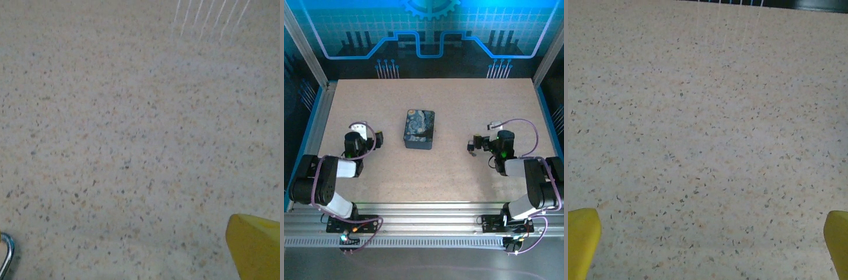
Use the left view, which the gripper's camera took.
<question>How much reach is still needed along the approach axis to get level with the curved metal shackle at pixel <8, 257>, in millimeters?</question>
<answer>23 millimeters</answer>
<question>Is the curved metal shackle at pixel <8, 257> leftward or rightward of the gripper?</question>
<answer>left</answer>
